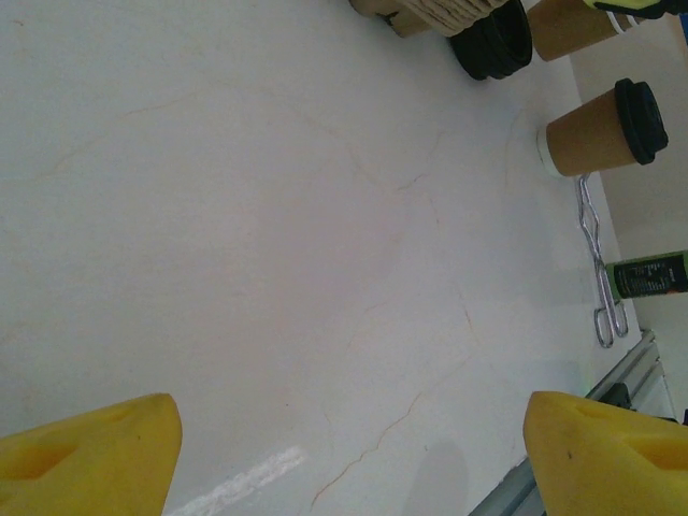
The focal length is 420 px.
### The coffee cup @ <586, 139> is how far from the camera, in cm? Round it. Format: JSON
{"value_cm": 43}

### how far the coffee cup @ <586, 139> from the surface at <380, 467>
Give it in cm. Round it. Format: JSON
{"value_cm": 39}

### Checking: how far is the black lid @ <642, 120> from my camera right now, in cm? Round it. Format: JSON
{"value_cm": 39}

